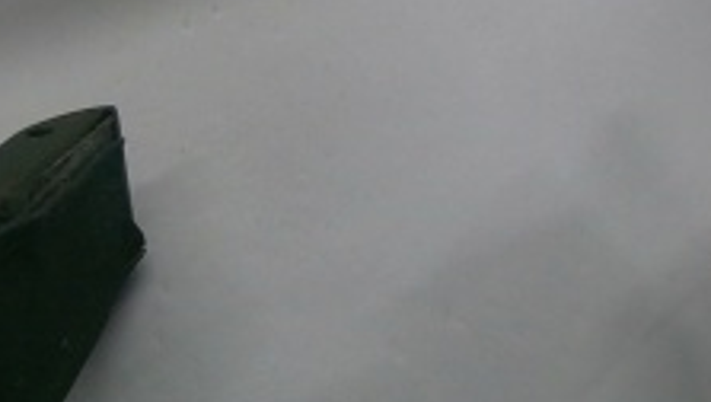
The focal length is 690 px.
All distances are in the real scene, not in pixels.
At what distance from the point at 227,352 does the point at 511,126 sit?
61 millimetres

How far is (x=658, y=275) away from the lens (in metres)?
0.11

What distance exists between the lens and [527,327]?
0.11 m

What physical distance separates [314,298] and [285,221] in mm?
13

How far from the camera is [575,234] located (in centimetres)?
11.5

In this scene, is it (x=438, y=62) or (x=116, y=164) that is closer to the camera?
(x=116, y=164)

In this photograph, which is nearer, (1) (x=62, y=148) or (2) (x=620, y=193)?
(1) (x=62, y=148)

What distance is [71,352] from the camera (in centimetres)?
8.1

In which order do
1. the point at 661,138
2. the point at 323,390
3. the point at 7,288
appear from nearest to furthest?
the point at 7,288
the point at 323,390
the point at 661,138

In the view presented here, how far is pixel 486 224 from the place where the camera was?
0.11 m

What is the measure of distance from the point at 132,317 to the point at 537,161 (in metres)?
0.07

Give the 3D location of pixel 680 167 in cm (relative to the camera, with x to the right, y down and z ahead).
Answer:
(5.9, -0.6, 12.2)

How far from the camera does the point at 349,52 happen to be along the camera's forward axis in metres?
0.12

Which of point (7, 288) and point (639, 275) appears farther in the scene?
point (639, 275)

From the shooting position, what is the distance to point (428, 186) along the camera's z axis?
4.52 inches

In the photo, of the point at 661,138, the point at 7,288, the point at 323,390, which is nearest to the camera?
the point at 7,288

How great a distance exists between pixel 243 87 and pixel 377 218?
3.2 cm

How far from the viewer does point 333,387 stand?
0.10 m

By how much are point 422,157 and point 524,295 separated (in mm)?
28

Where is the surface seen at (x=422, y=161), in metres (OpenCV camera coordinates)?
(0.011, -0.007, 0.116)

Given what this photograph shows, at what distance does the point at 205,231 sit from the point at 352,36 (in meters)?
0.04

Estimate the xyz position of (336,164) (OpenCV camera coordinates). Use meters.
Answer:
(-0.003, -0.006, 0.114)

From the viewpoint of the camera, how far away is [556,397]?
0.342ft
